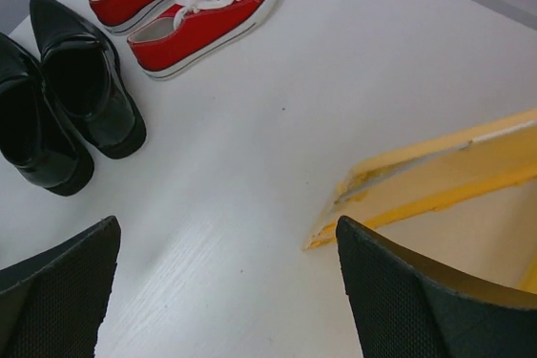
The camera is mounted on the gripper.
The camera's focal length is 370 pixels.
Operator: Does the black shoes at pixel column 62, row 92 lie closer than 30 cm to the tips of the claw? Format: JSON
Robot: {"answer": false}
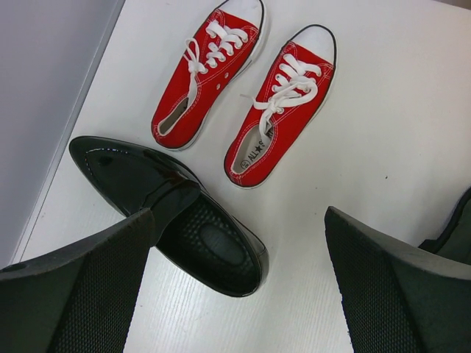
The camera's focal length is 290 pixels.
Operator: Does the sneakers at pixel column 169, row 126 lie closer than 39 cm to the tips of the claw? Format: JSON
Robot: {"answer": true}
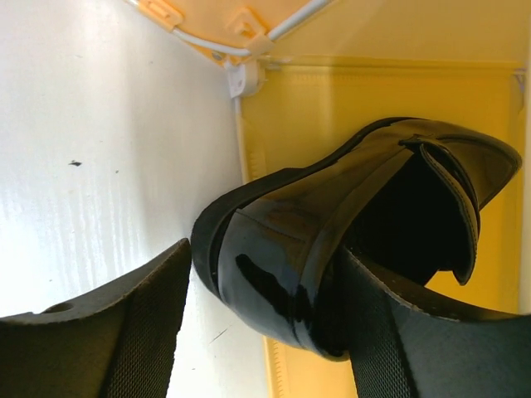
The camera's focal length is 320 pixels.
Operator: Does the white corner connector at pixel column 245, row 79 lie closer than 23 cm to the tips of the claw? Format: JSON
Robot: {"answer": true}
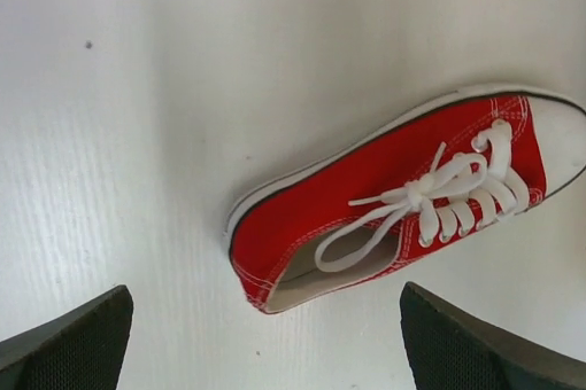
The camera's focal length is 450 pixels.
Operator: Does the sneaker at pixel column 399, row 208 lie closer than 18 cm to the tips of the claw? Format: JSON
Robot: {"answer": true}
